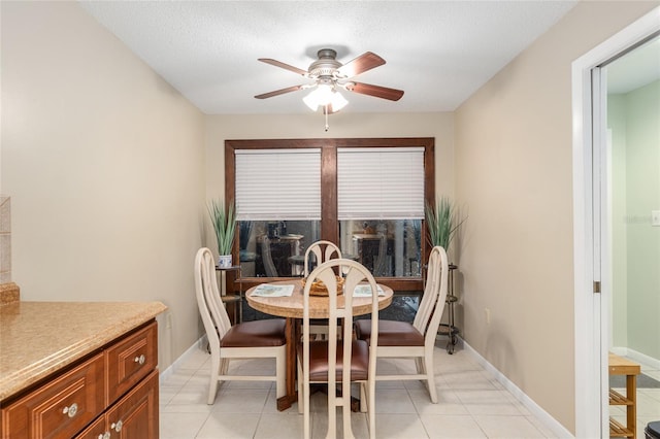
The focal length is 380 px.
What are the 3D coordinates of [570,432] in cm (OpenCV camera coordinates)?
(139, 123, 218)

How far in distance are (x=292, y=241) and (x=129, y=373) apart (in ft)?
10.0

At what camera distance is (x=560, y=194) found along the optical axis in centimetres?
227

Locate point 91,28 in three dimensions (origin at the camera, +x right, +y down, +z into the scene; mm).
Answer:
(-1396, -1119, 2215)

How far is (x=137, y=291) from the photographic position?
2.70 meters

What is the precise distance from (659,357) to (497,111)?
2.00 m

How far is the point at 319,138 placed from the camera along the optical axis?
425 centimetres

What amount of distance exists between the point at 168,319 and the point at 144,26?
2.26m

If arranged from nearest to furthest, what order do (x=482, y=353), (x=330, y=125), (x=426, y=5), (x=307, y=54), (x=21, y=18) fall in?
(x=21, y=18) < (x=426, y=5) < (x=307, y=54) < (x=482, y=353) < (x=330, y=125)

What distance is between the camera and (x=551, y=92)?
2.36 meters

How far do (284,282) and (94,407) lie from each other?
6.98ft

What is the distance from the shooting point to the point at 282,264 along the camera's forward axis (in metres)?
4.38

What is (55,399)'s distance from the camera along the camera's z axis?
98 centimetres

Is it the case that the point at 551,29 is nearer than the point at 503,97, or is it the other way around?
the point at 551,29

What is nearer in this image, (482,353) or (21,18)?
(21,18)

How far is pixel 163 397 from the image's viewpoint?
2822mm

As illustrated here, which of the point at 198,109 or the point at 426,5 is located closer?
the point at 426,5

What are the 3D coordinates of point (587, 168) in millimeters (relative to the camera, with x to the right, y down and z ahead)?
(1400, -278, 2061)

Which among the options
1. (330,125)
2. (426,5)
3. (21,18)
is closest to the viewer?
(21,18)

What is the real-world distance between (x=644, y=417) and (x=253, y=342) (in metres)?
2.47

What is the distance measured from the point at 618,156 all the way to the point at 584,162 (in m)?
0.39

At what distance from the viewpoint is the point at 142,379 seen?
1.45 meters

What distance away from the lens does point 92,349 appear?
1095mm
